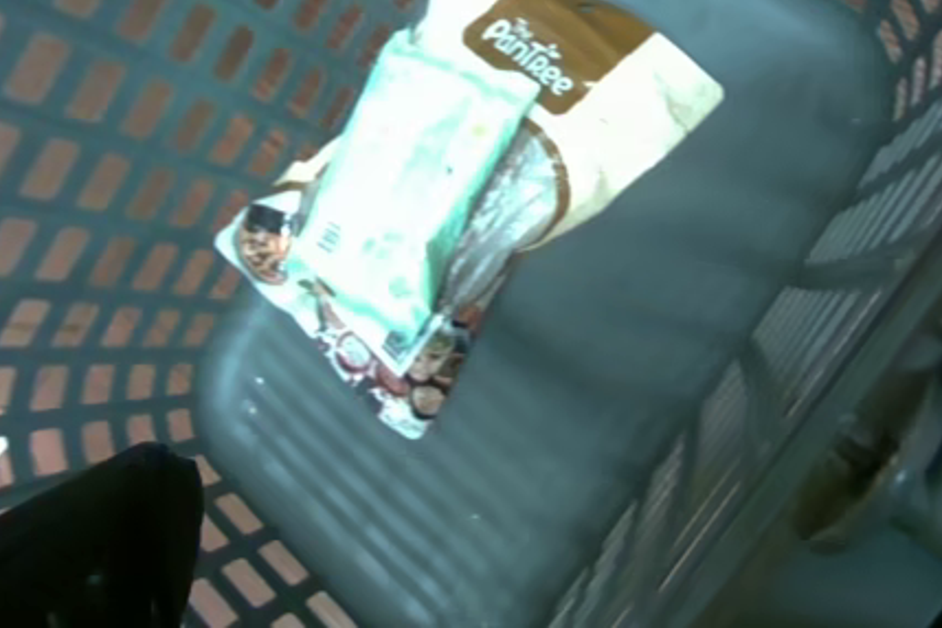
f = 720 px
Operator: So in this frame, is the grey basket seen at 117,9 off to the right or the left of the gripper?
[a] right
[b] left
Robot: [b] left
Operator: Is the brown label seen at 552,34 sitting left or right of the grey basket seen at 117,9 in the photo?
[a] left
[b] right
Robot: [b] right
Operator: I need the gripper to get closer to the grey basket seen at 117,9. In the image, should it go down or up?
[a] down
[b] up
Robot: [b] up
